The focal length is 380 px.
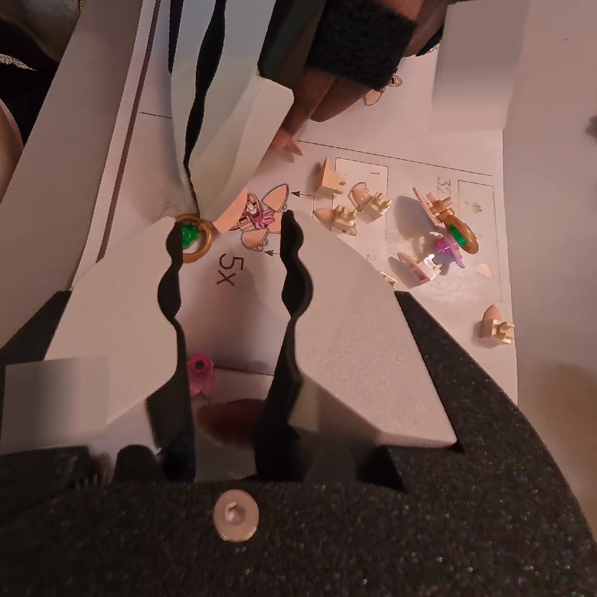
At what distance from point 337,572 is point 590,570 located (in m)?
0.033

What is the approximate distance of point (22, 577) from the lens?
4.4 cm

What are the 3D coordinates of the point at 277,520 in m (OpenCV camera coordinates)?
(-0.003, 0.028, 0.053)

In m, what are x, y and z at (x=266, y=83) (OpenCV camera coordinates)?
(-0.009, -0.062, 0.102)

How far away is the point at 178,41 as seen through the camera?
0.130 meters

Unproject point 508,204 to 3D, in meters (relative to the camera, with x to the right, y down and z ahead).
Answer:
(0.095, -0.046, 0.190)

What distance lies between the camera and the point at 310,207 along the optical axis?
16.3cm

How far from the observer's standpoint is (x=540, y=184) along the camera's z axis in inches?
7.73

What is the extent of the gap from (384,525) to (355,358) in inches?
1.21

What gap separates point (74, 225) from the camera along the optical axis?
13.6cm

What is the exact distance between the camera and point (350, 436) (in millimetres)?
70

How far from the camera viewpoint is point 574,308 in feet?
0.623

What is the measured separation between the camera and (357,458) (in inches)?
2.79

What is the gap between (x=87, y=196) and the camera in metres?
0.139

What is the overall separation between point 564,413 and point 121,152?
0.689ft
